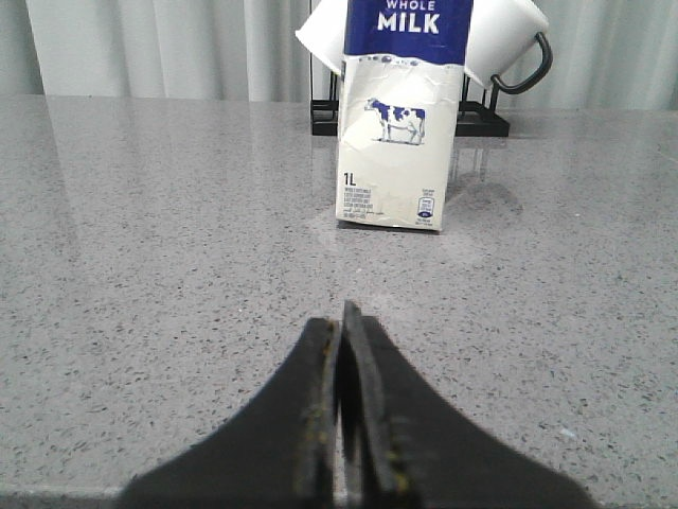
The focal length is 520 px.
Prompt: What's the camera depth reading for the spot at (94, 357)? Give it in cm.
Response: 23.4

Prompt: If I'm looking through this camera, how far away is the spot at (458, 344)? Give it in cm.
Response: 24.6

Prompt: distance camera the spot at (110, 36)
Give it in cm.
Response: 72.5

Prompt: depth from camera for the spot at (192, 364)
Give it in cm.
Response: 23.0

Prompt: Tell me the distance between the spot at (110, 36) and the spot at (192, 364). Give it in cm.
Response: 64.4

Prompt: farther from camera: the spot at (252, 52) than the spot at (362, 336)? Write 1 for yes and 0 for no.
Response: 1

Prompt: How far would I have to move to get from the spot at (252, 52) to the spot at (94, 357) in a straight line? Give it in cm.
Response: 58.2

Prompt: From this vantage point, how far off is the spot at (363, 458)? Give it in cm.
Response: 7.8

